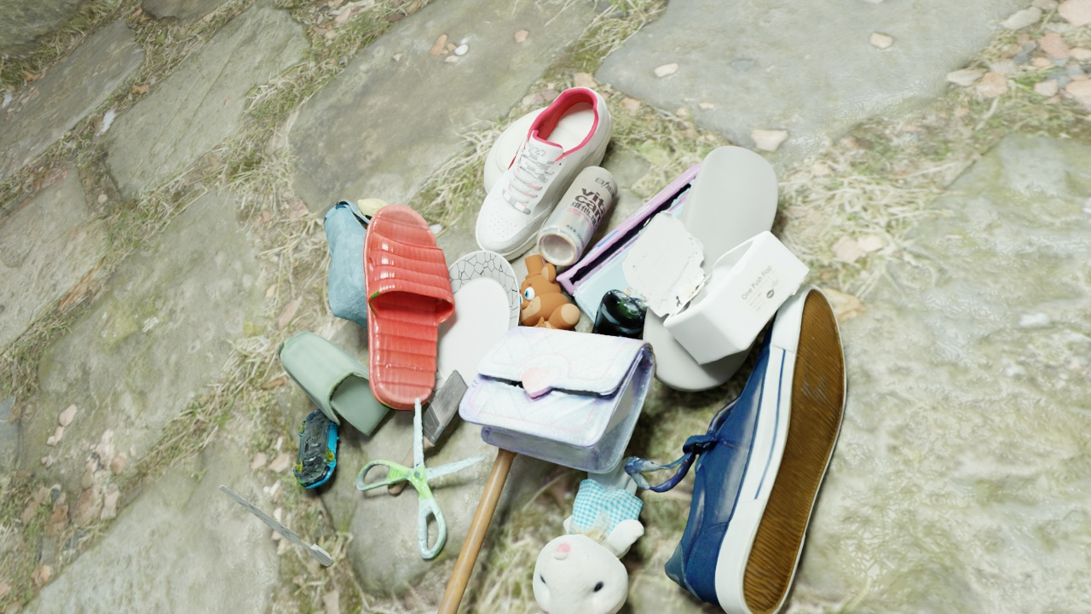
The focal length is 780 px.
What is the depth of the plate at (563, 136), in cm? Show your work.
Edge pixels: (483, 173), (594, 114)
Real size across the line of sight ≈ 16.9 cm
Size in the image = √((594 - 483)² + (173 - 114)²) = 126 px
Depth = focal length × real size / size in the image = 780 × 16.9 / 126 = 104.6 cm
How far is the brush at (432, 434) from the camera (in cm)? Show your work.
Edge pixels: (462, 376), (388, 493)
Real size across the line of sight ≈ 15.2 cm
Size in the image = √((462 - 388)² + (493 - 376)²) = 138 px
Depth = focal length × real size / size in the image = 780 × 15.2 / 138 = 85.9 cm
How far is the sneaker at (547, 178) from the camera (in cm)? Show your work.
Edge pixels: (600, 94), (477, 244)
Real size across the line of sight ≈ 23.3 cm
Size in the image = √((600 - 477)² + (244 - 94)²) = 194 px
Depth = focal length × real size / size in the image = 780 × 23.3 / 194 = 93.7 cm
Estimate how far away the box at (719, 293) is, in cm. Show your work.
Edge pixels: (647, 224), (766, 324)
Real size across the line of sight ≈ 13.9 cm
Size in the image = √((766 - 647)² + (324 - 224)²) = 155 px
Depth = focal length × real size / size in the image = 780 × 13.9 / 155 = 69.9 cm
